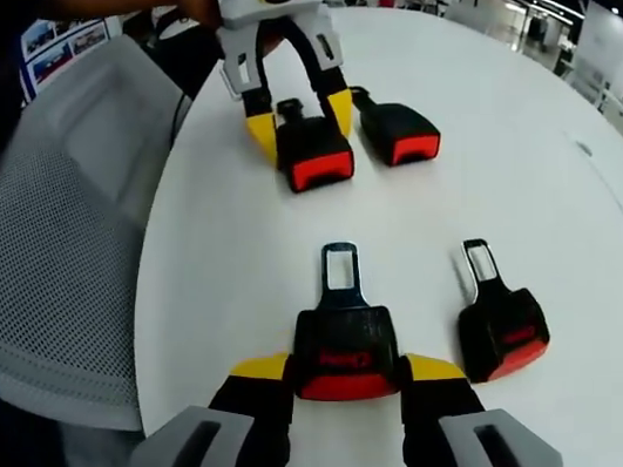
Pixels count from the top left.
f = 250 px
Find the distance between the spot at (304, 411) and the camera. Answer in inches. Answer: 4.4 inches
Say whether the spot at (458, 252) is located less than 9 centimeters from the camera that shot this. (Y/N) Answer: N
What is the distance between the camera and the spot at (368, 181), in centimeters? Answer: 19.4 centimeters
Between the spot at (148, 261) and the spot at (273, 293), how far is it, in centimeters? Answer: 12.0 centimeters
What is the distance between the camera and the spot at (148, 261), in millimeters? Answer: 179 millimeters
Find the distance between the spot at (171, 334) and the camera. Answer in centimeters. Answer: 14.3 centimeters
